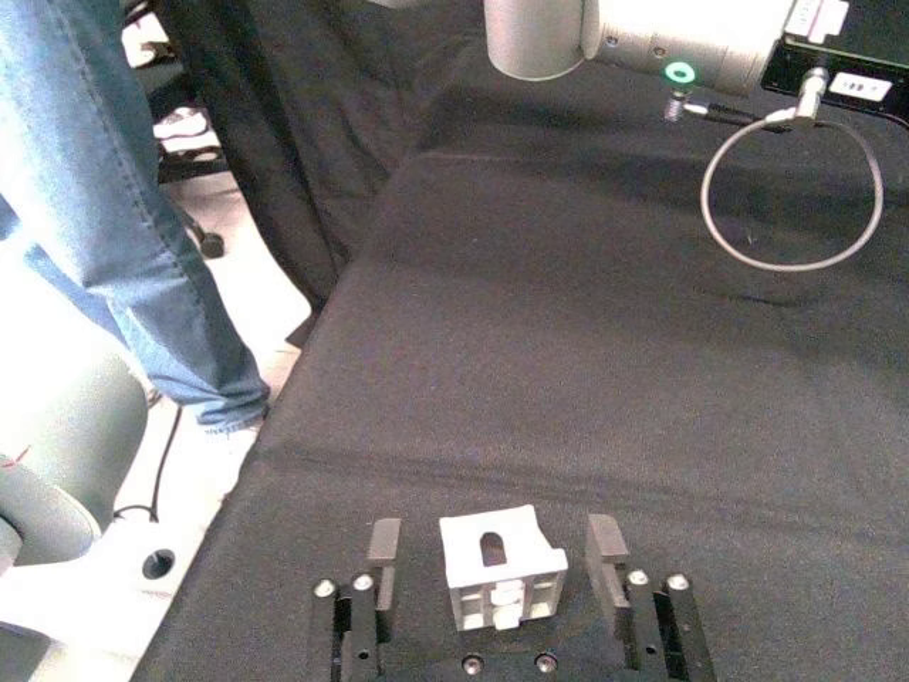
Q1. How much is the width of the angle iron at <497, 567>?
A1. 0.035 m.

